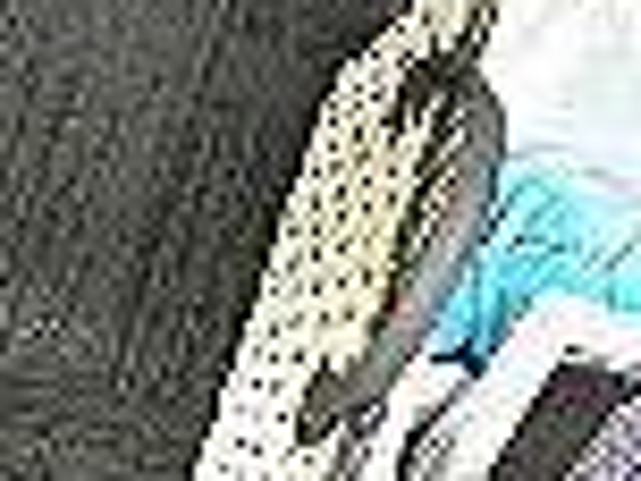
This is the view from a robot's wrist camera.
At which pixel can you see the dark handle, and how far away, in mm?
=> (442, 257), 216 millimeters
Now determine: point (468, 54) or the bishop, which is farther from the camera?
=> not in frame
